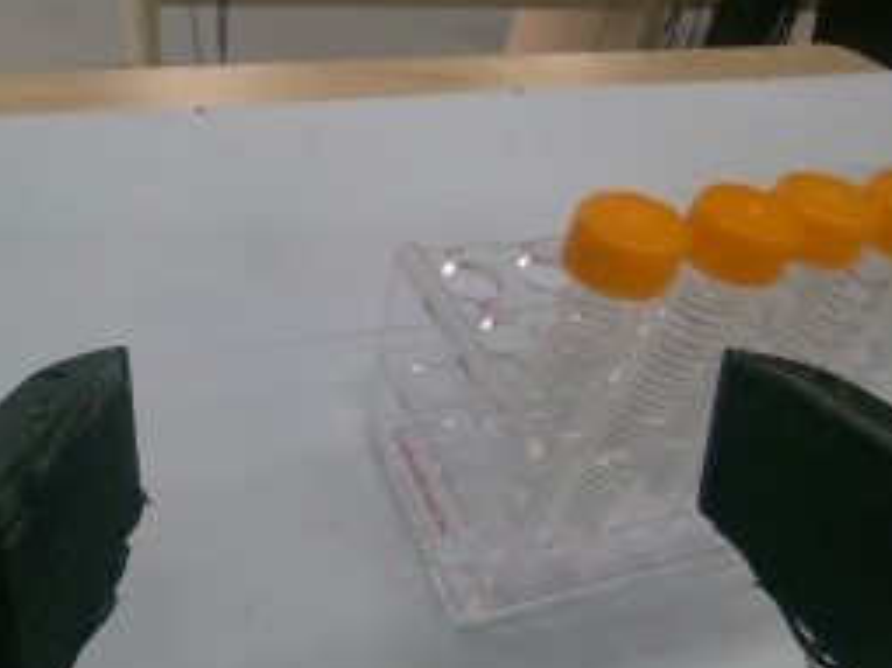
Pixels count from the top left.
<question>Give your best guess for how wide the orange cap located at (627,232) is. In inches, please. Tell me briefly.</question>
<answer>The orange cap located at (627,232) measures 0.8 in across.</answer>
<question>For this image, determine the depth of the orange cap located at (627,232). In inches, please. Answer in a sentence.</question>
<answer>Judging by eye, the orange cap located at (627,232) is 5.3 in from the camera.</answer>
